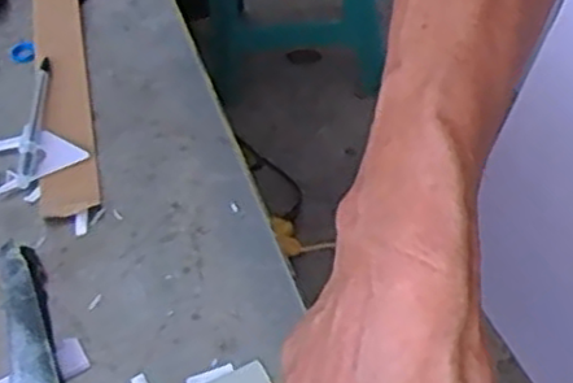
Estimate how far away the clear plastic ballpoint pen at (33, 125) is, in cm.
61.0
